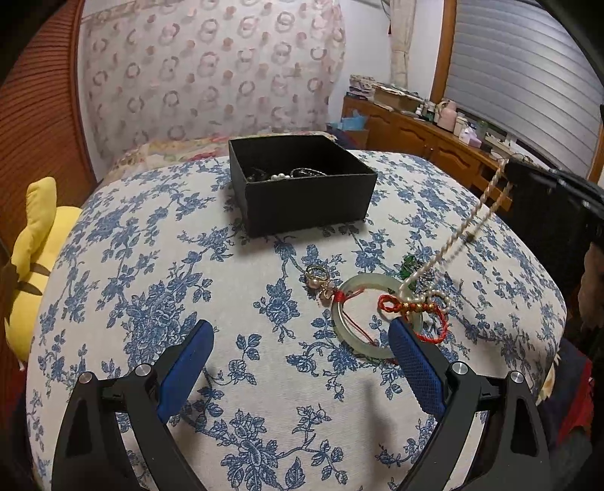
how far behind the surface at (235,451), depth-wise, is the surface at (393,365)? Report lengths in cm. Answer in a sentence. The gap is 4.6 centimetres.
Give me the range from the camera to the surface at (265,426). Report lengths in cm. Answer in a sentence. It's about 10.4 centimetres away.
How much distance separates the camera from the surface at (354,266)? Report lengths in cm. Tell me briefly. 19.8 centimetres from the camera.
